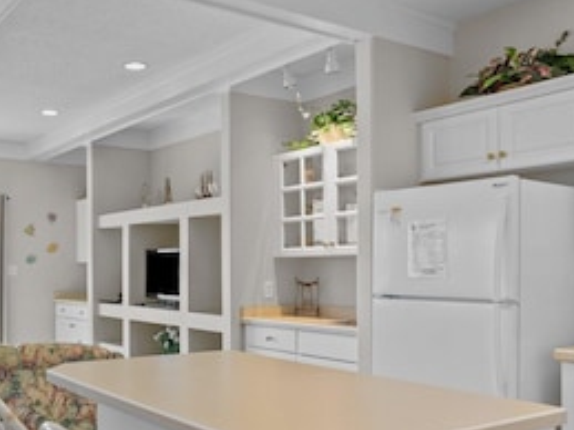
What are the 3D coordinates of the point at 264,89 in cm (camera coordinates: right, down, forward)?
(-19, -91, 518)

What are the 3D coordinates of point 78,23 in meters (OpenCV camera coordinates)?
(-1.25, -1.14, 4.00)

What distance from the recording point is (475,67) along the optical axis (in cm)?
433

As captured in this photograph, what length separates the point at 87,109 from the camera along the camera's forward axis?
6.10 metres

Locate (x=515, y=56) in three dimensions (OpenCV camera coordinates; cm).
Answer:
(112, -79, 384)

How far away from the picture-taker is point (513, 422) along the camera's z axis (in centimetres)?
161

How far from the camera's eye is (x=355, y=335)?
418cm

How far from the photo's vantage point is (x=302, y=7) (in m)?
3.60

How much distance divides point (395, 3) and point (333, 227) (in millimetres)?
1438

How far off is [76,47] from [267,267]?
2.04 m

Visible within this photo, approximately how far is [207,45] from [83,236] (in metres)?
3.65

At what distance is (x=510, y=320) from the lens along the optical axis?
3247 mm

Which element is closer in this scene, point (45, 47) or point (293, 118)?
point (45, 47)

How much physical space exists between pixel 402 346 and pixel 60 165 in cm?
552

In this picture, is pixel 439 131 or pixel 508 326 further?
pixel 439 131

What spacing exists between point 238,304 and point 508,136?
6.87 feet

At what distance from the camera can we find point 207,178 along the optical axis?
614cm

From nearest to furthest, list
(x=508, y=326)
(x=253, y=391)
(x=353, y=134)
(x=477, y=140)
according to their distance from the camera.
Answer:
(x=253, y=391)
(x=508, y=326)
(x=477, y=140)
(x=353, y=134)

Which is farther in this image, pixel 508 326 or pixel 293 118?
pixel 293 118

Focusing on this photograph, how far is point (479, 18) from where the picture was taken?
432 centimetres

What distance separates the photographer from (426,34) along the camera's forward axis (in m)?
4.27

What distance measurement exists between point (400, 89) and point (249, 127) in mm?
1329

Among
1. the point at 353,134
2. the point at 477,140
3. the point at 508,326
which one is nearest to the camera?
the point at 508,326
